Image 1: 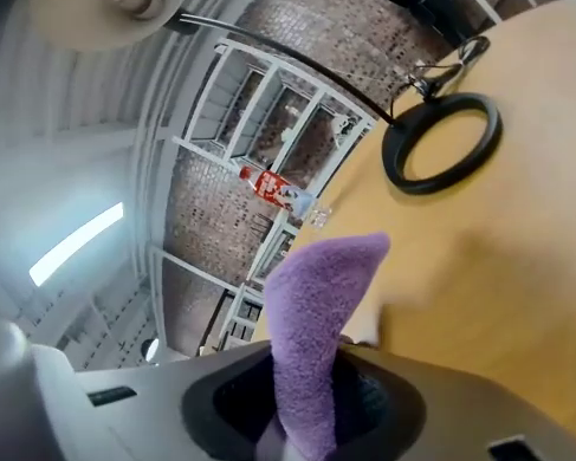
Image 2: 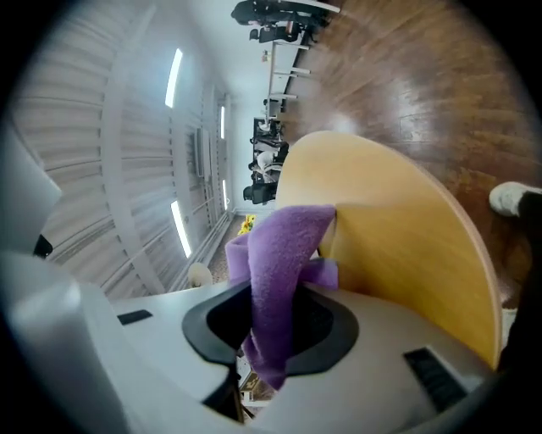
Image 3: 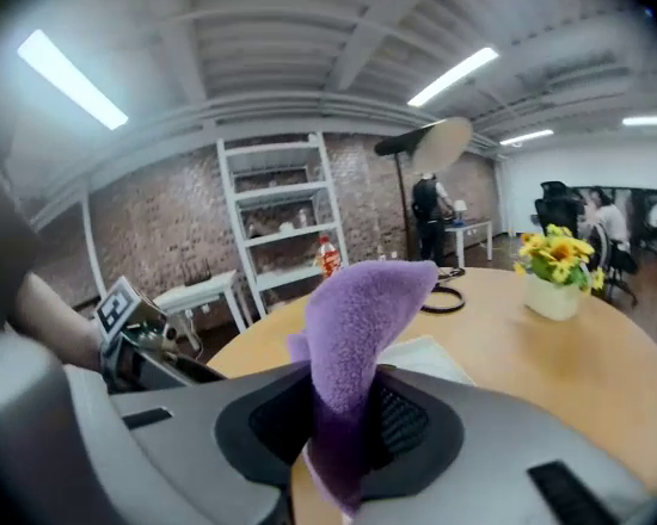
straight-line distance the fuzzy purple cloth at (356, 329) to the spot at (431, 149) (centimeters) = 39.6
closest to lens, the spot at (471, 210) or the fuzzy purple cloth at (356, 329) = fuzzy purple cloth at (356, 329)
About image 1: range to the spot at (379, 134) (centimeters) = 35.4
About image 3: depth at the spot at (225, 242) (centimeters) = 211.0
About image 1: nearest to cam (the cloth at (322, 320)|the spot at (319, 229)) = cloth at (322, 320)
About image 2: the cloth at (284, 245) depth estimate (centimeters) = 8.4
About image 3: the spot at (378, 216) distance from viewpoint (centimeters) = 274.8
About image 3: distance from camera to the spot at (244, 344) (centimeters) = 44.0
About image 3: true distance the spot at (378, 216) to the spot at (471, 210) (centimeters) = 268.9
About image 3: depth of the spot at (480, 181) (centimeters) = 357.6
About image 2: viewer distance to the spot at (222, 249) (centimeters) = 424.9
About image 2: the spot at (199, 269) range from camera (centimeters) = 58.2
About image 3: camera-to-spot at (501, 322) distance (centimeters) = 27.4
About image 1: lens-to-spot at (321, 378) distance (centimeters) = 7.4
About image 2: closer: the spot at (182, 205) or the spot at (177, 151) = spot at (177, 151)
